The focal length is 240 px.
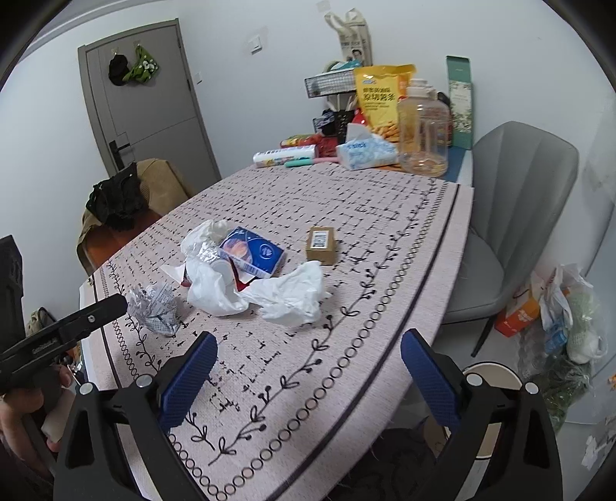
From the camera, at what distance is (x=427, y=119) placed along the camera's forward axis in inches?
15.26

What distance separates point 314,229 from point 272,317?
146mm

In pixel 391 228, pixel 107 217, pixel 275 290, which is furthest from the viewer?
pixel 107 217

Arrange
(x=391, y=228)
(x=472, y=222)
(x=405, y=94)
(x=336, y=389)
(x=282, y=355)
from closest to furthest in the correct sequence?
(x=336, y=389), (x=282, y=355), (x=391, y=228), (x=405, y=94), (x=472, y=222)

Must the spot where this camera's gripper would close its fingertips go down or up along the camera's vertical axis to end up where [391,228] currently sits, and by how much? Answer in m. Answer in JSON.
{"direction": "up", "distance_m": 0.090}

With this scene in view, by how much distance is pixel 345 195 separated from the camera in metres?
0.439

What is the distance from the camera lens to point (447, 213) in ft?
1.129

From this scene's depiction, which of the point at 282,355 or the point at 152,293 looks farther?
the point at 152,293

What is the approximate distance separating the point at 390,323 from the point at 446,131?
18.04 inches

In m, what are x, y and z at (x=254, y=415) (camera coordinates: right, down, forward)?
(-0.046, 0.128, 0.168)

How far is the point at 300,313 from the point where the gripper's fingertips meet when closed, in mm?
76

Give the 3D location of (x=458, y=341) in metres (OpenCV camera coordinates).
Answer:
(0.670, 0.344, 0.865)

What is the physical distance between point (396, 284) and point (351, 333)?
0.080 meters

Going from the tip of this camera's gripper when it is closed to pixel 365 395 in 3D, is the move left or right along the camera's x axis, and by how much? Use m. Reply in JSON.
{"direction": "right", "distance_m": 0.046}

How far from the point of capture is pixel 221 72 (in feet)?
3.685

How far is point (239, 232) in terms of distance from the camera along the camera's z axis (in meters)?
0.299

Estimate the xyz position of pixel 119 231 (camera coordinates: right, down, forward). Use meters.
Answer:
(-0.693, -0.118, 0.657)

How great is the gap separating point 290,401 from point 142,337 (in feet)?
0.726

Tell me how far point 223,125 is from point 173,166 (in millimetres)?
977

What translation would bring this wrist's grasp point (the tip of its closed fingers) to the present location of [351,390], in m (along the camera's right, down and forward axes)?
(0.035, 0.068, 0.045)

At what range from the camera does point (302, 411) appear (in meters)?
0.166

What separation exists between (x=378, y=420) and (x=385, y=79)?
30.23 inches

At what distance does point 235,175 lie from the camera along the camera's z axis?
0.700 m

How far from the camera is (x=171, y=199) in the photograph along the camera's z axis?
716 millimetres

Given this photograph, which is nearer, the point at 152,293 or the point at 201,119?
the point at 152,293

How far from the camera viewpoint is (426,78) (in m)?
0.602

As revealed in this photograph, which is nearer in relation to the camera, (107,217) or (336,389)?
(336,389)
